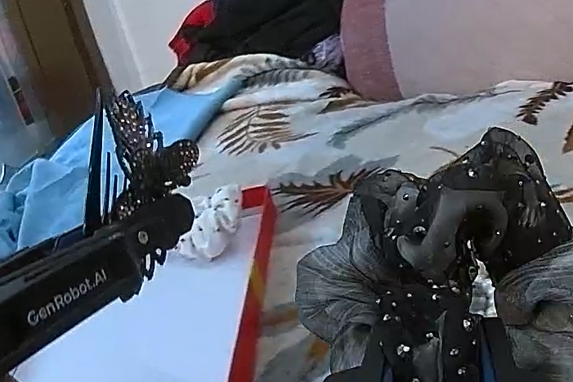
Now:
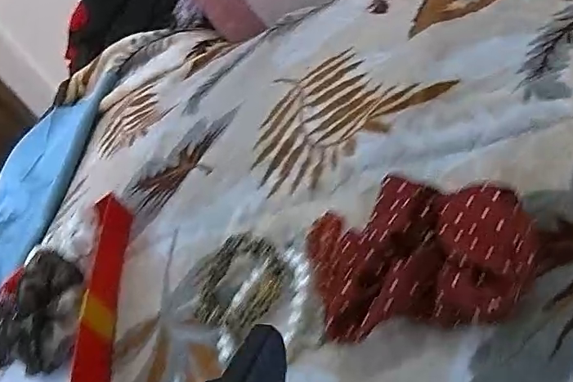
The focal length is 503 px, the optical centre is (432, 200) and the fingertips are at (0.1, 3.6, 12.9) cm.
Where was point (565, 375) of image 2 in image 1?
out of view
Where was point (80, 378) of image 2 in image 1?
[241, 335]
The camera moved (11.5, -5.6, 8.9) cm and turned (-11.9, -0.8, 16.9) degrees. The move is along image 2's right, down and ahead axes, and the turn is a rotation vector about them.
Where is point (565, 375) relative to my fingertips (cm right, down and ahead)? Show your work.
Match in image 1: out of view, so can't triangulate
Estimated depth ≈ 16.5 cm
Right of the camera ≈ 4.7 cm
Down from the camera ≈ 6.1 cm
From the fingertips = (right, down, depth) - fingertips = (4.7, 6.1, 16.5) - (0.1, 3.6, 12.9) = (4.6, 2.5, 3.6) cm
Between the fingers? no
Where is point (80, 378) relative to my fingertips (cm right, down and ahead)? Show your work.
Match in image 1: (241, 335)
Lens distortion: too large to triangulate
Estimated depth ≈ 23.8 cm
Right of the camera ≈ -21.6 cm
Down from the camera ≈ 10.9 cm
From the fingertips = (right, down, depth) - fingertips = (-21.6, 10.9, 23.8) - (0.1, 3.6, 12.9) = (-21.7, 7.3, 10.9) cm
Between the fingers? no
